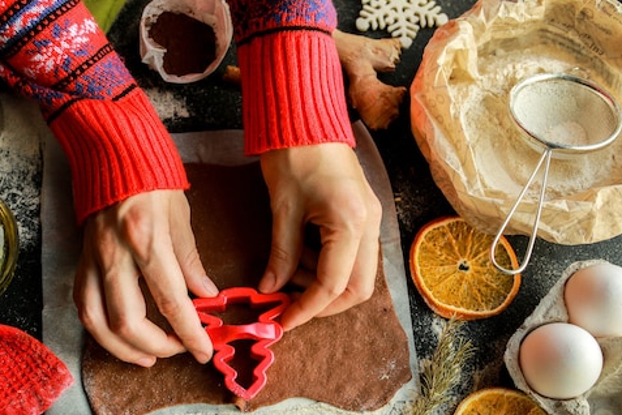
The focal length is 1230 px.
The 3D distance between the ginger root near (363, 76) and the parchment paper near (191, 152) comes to 140 mm.
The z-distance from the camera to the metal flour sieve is 900 mm.
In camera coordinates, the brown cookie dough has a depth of 882 mm.
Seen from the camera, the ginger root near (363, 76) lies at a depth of 918 mm.
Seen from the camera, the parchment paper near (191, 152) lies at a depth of 926 mm.
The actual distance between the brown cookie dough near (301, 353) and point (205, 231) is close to 113 mm.
